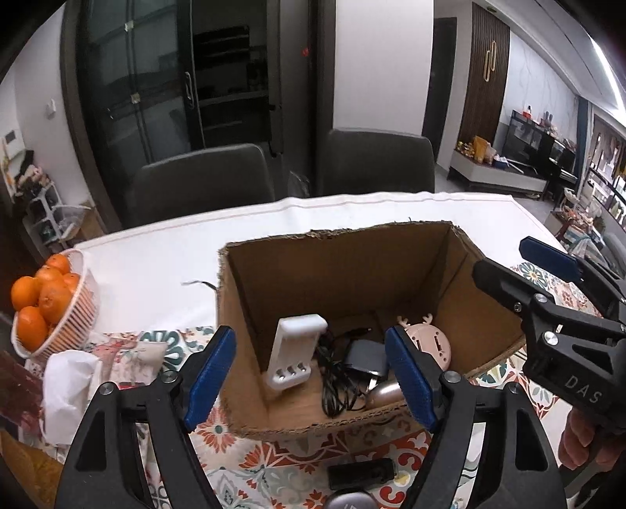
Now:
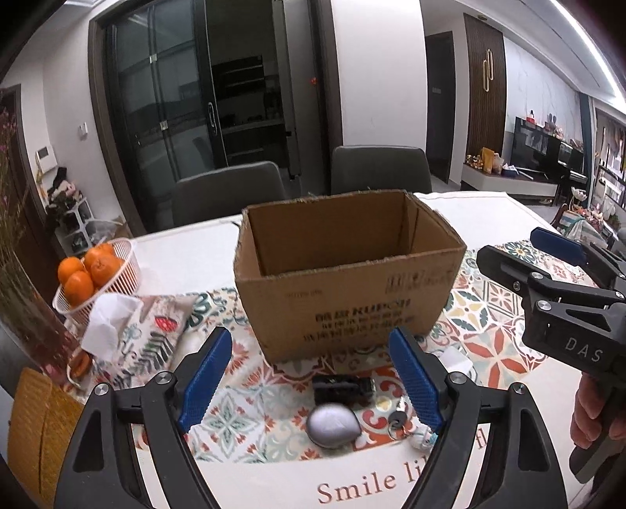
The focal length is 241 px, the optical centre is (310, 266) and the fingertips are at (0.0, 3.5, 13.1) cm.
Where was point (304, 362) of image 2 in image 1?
[311, 438]
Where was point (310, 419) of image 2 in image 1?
[326, 505]
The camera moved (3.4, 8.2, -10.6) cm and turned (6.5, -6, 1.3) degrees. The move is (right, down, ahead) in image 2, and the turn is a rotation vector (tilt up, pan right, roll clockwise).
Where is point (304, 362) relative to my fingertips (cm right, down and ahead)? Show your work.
In image 1: (311, 438)
Lens distortion: too large to triangulate
Depth ≈ 29.0 cm
Right of the camera ≈ -0.7 cm
Down from the camera ≈ 12.2 cm
From the fingertips = (right, down, depth) - fingertips = (-0.7, 12.2, 29.0) - (0.0, 3.5, 13.1) = (-0.7, 8.7, 15.9) cm
Is that point where the fingertips would close? no
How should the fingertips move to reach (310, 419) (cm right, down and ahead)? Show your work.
In image 1: (326, 505)
Lens distortion: too large to triangulate
Depth ≈ 21.0 cm
Right of the camera ≈ 0.0 cm
Down from the camera ≈ 15.6 cm
From the fingertips = (right, down, depth) - fingertips = (0.0, 15.6, 21.0) - (0.0, 3.5, 13.1) = (0.0, 12.1, 7.9) cm
Is that point where the fingertips would close? no
